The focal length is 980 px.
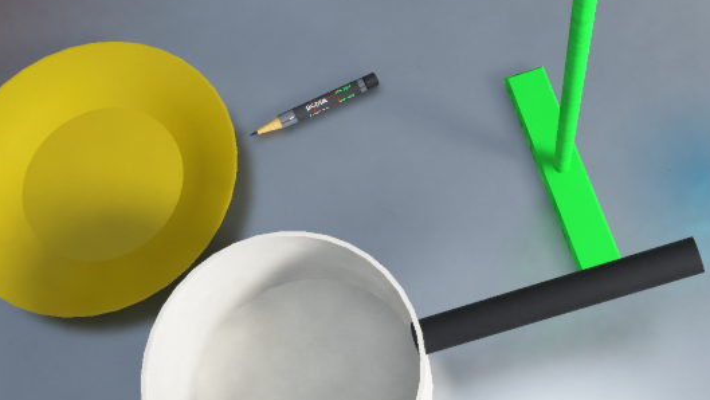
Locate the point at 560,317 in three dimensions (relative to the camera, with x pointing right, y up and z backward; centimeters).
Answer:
(14.0, -8.0, -66.7)

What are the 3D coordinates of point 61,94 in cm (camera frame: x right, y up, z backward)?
(-22.4, 8.1, -76.9)

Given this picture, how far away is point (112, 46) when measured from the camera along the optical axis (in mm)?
763

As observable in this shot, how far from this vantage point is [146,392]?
594mm

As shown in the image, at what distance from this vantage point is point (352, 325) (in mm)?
682

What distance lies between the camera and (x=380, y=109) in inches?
29.11

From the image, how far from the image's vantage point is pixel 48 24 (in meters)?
0.807

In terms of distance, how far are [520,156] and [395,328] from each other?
155 millimetres

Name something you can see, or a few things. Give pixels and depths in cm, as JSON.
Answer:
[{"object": "pot", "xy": [325, 367], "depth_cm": 67.5}, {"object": "plate", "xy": [91, 179], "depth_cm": 74.9}, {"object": "pen", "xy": [320, 104], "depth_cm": 73.7}]

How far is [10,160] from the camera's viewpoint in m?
0.759

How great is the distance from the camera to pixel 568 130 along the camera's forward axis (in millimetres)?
620

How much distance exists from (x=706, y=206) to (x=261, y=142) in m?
0.327

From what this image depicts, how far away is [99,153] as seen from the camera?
2.479 ft
